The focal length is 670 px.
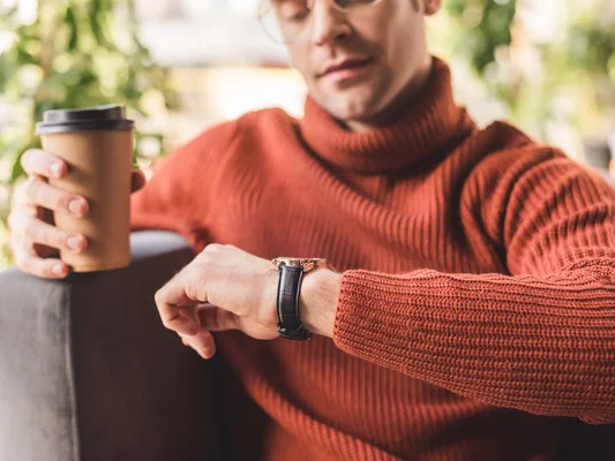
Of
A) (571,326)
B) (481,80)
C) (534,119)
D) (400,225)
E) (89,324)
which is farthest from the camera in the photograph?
(534,119)

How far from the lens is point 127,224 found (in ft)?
2.78

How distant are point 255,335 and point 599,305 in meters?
0.41

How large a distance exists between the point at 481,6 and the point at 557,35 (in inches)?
39.8

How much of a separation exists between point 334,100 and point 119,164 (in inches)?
14.5

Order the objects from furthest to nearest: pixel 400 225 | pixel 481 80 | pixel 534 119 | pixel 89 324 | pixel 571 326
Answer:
pixel 534 119 → pixel 481 80 → pixel 400 225 → pixel 89 324 → pixel 571 326

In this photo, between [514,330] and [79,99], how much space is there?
0.98 meters

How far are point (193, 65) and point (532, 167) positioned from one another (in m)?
3.15

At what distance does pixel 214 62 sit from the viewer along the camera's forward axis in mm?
3806

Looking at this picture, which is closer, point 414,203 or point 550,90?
point 414,203

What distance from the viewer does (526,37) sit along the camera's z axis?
2.72 metres

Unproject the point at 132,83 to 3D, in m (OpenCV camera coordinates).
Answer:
(-0.38, -0.32, 1.46)

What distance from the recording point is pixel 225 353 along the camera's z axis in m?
1.08

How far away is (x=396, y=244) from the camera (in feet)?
3.34

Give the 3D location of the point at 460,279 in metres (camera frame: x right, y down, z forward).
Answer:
(0.17, 0.05, 0.75)

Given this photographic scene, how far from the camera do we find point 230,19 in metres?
3.76

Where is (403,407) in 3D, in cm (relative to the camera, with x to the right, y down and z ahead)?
(14, 26, 97)

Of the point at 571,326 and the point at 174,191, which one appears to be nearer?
the point at 571,326

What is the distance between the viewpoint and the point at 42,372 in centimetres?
84

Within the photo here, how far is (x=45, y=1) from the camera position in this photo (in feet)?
4.45

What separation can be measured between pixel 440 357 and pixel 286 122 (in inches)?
23.3

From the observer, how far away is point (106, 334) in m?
0.89

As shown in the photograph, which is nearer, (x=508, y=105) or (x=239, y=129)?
(x=239, y=129)
